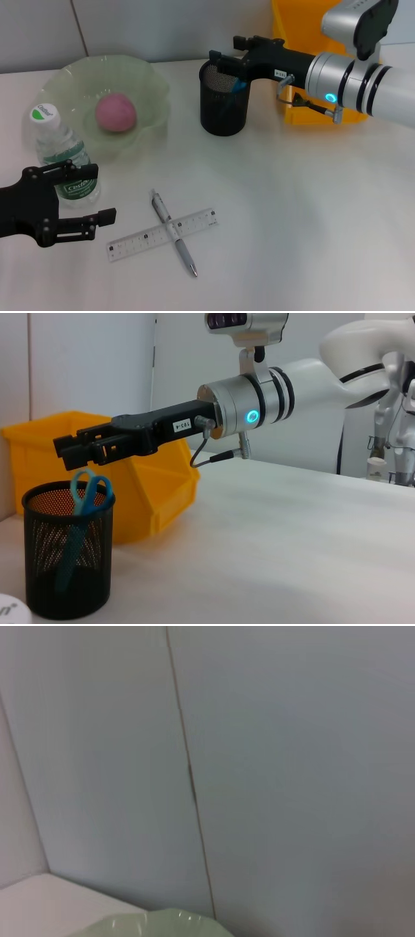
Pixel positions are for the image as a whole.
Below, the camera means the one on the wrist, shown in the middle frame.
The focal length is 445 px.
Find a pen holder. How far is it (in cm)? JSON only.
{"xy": [70, 562], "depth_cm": 39.6}
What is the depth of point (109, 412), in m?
0.81
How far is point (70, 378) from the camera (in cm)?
66.9
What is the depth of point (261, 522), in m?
0.63
